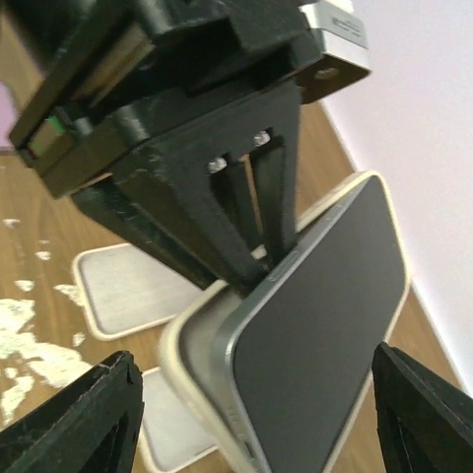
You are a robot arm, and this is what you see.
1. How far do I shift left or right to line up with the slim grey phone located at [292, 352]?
About 1.1 centimetres right.
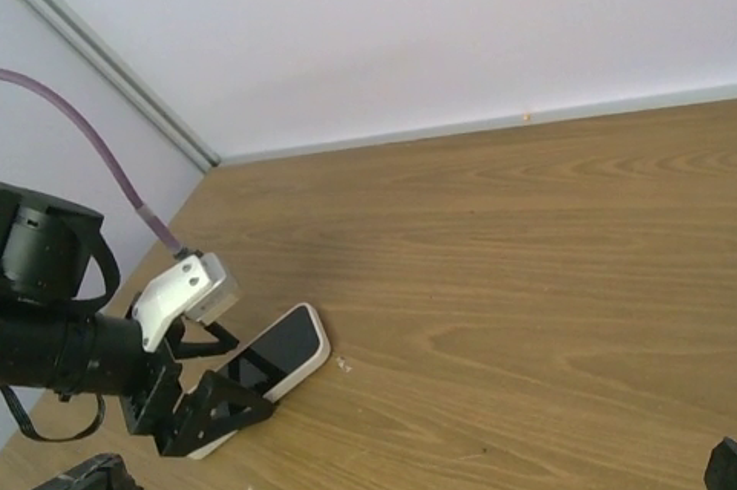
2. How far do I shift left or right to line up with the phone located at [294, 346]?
About 10.6 centimetres left.
